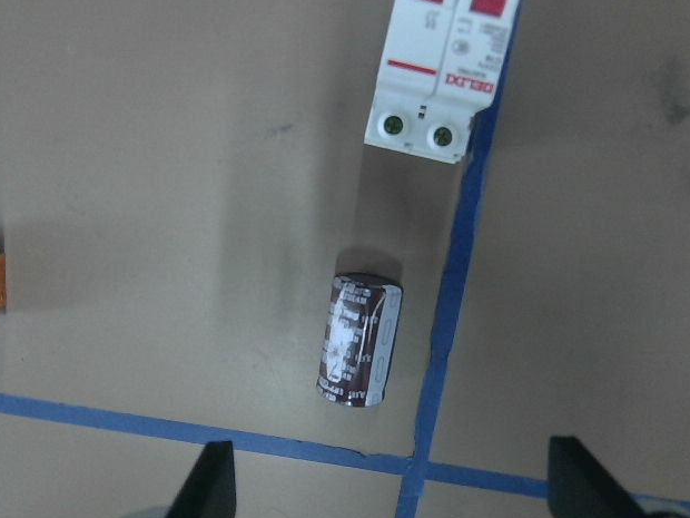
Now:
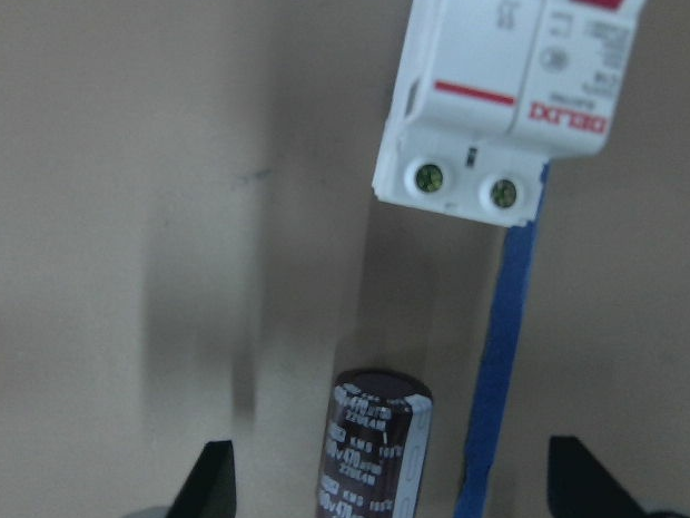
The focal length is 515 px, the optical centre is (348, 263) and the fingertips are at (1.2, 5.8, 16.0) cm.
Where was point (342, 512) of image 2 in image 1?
[336, 364]
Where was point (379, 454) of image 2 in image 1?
[362, 321]
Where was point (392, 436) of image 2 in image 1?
[371, 308]
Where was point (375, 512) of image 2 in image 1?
[359, 363]
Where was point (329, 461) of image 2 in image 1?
[329, 329]
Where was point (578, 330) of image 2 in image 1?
[515, 250]
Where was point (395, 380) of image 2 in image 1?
[378, 279]
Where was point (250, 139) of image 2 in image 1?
[278, 102]
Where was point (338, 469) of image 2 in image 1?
[334, 334]
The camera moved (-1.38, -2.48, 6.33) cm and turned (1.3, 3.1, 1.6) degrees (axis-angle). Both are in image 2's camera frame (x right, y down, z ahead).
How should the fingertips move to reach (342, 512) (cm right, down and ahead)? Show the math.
Same point in image 1: (336, 364)
Lens distortion: small
Corrected for the turn = (336, 364) rotated by (-1.3, -3.1, -1.6) degrees = (311, 377)
Shift in y = 377 - 512 = -135 px
Pixels from centre = 377 - 263 = 114 px
Depth = (focal length * move down - pixels from centre * move ahead) / shift = (515 * (-2.48) - 114 * 6.33) / (-135) = (-1277.2 - 721.62) / (-135) = -1998.82 / (-135) = 14.8 cm
Right of the camera = (x - centre x) * depth / focal length = (342 - 348) * 14.8 / 515 = -0.2 cm
Down from the camera = (y - centre y) * depth / focal length = (512 - 263) * 14.8 / 515 = 7.2 cm
From the fingertips = (right, down, depth) - fingertips = (-0.2, 7.2, 14.8) - (1.2, 5.8, 16.0) = (-1.4, 1.4, -1.2) cm
Between the fingers? maybe
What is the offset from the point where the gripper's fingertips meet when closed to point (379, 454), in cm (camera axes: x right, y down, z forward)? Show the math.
Same point in image 1: (362, 321)
Lens distortion: small
Corrected for the turn = (362, 321) rotated by (-1.3, -3.1, -1.6) degrees = (336, 333)
Shift in y = 333 - 454 = -121 px
Pixels from centre = 333 - 263 = 70 px
Depth = (focal length * move down - pixels from centre * move ahead) / shift = (515 * (-2.48) - 70 * 6.33) / (-121) = (-1277.2 - 443.1) / (-121) = -1720.3 / (-121) = 14.2 cm
Right of the camera = (x - centre x) * depth / focal length = (379 - 348) * 14.2 / 515 = 0.9 cm
Down from the camera = (y - centre y) * depth / focal length = (454 - 263) * 14.2 / 515 = 5.3 cm
From the fingertips = (right, down, depth) - fingertips = (0.9, 5.3, 14.2) - (1.2, 5.8, 16.0) = (-0.3, -0.5, -1.8) cm
Between the fingers? yes
